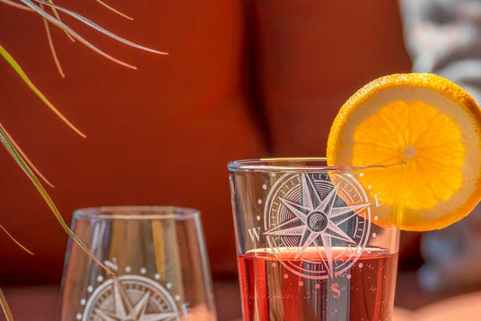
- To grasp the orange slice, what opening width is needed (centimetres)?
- roughly 7.8 cm
